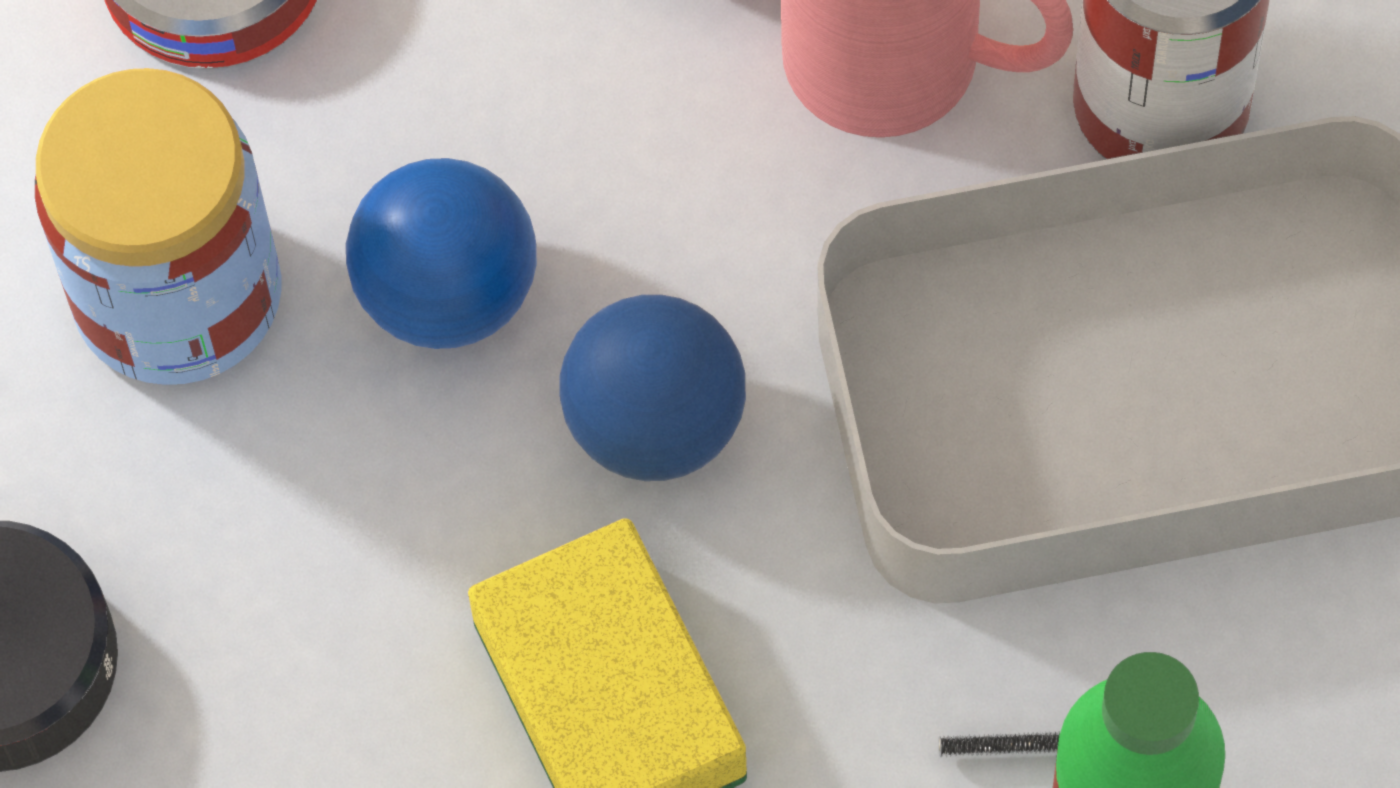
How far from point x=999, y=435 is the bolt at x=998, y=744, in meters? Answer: About 0.12 m.
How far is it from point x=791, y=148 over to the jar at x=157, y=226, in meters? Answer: About 0.26 m.
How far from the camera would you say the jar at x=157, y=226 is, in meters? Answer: About 1.67 m.
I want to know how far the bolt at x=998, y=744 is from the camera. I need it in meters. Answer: About 1.69 m.
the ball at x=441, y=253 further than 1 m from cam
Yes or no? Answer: Yes.
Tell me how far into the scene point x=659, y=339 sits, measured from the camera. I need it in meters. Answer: About 1.70 m.
